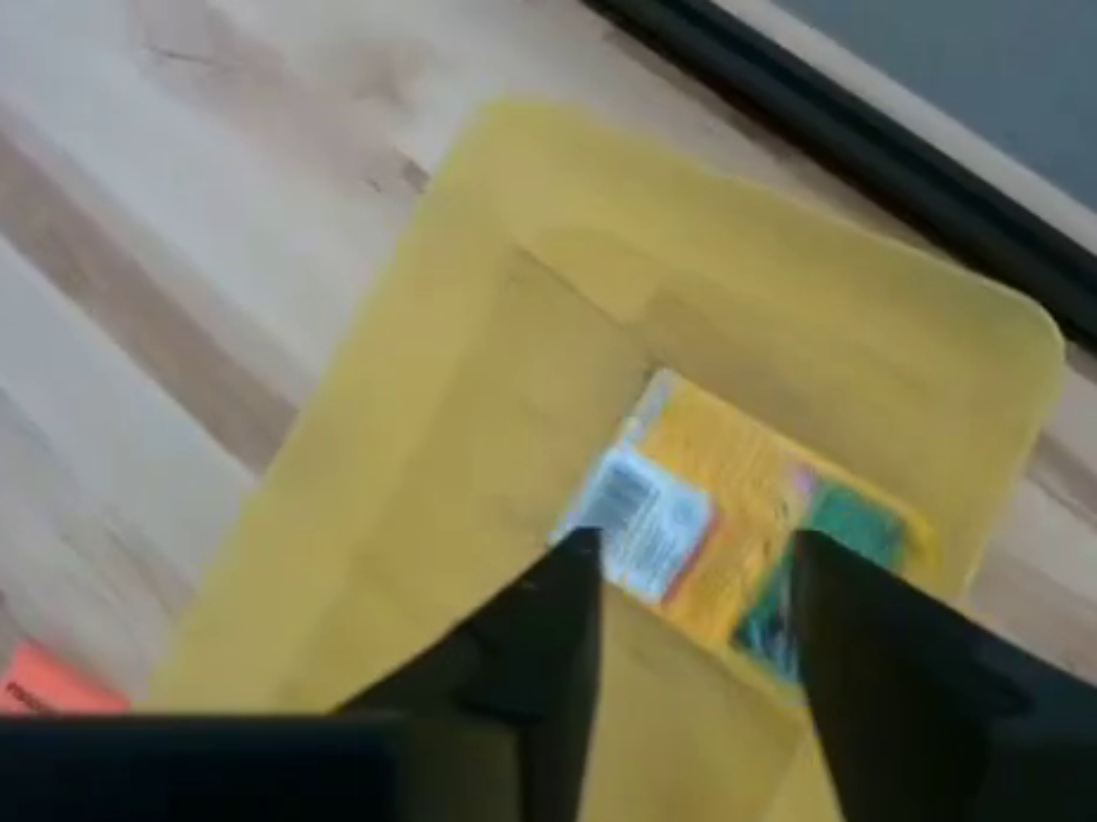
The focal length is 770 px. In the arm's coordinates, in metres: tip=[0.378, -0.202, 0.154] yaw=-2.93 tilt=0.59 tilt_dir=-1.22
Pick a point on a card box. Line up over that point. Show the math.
Card box: pixel (723, 550)
Where the gripper would land: (699, 586)
Error right in the picture ≈ 0.009 m
Error up in the picture ≈ 0.011 m
Picture right, in the arm's axes = (cos(yaw), sin(yaw)) = (cos(-2.93), sin(-2.93)) = (-0.978, -0.210)
Picture up, in the arm's axes = (-sin(yaw), cos(yaw)) = (0.210, -0.978)
Move = error right * picture right + error up * picture up = 0.009 * (-0.978, -0.210) + 0.011 * (0.210, -0.978) = (-0.006, -0.013) m
Goal = tip + move = (0.378, -0.202) + (-0.006, -0.013) = (0.372, -0.215) m
Length of the move = sqrt((-0.006)^2 + (-0.013)^2) = 0.014 m
Lined up to begin with (within 0.02 m)? 0.014 < 0.02, so yes
